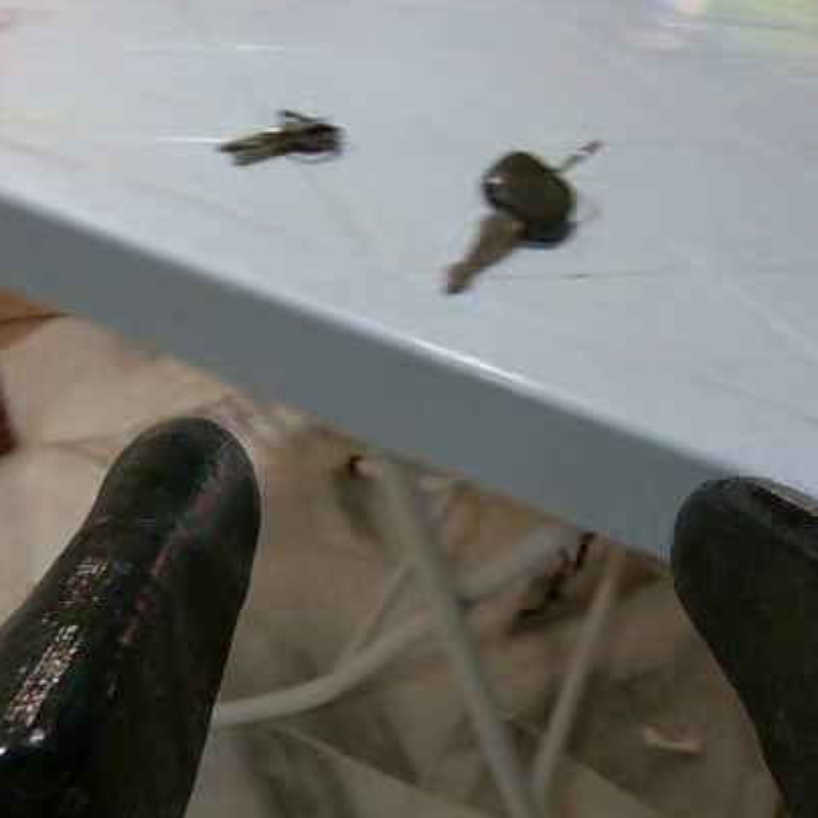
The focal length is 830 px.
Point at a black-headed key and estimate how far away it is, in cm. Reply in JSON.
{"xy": [513, 207], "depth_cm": 28.5}
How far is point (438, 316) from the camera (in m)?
0.244
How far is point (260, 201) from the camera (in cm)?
28.9
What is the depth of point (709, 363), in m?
0.243
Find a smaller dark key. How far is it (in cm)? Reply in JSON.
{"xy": [282, 140], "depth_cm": 32.4}
